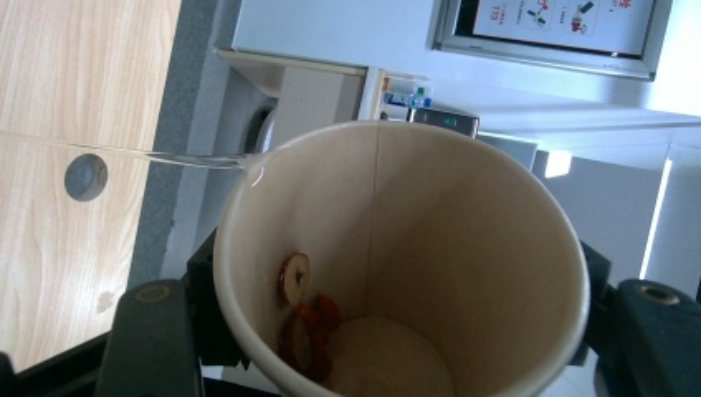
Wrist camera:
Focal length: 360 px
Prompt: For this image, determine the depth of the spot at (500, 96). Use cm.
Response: 144.1 cm.

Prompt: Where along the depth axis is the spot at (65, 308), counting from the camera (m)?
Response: 0.369 m.

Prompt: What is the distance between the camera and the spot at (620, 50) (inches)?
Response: 50.1 in.

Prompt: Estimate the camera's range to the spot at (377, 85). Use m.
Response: 1.437 m.

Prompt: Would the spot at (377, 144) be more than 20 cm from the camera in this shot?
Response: No.

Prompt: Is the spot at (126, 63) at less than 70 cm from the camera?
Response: Yes.

